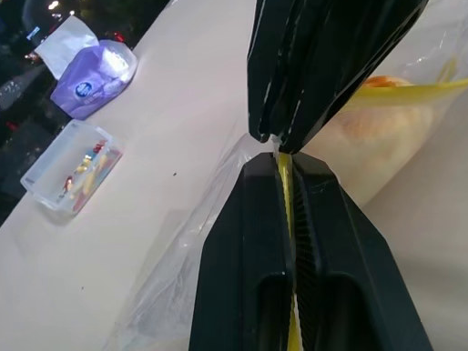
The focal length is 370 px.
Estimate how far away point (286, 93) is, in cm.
8.1
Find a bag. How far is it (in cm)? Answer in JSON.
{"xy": [392, 125], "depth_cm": 16.4}
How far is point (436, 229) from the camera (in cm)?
16.6
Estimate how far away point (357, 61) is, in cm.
7.3
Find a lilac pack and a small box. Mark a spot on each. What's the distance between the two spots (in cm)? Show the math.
Lilac pack: at (101, 69), depth ≈ 55.1 cm
Small box: at (66, 174), depth ≈ 45.5 cm
Offset in the image plane ≈ 15.0 cm
Depth offset = 55.1 − 45.5 = 9.6 cm
Distance = √(offset in the image plane² + depth offset²) = √(15.0² + 9.6²) = 17.8 cm
